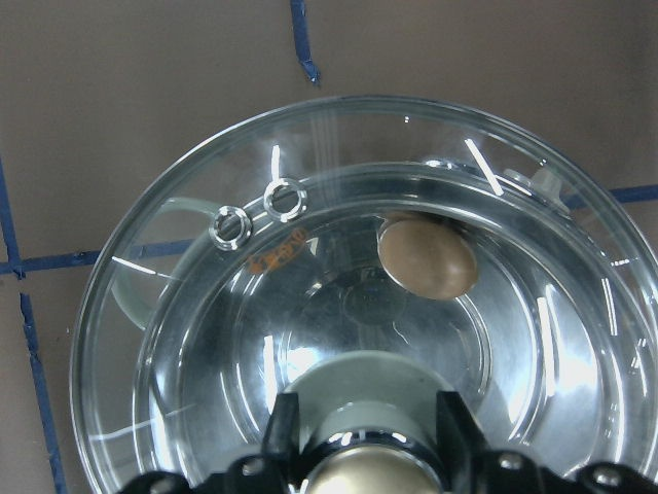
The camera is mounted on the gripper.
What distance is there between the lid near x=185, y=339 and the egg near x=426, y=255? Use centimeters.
13.1 centimeters
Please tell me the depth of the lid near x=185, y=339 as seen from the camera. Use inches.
8.9 inches
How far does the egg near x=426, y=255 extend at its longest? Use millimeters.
59 millimeters
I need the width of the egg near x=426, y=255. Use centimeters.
4.2 centimeters
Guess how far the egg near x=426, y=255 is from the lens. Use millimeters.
260 millimeters
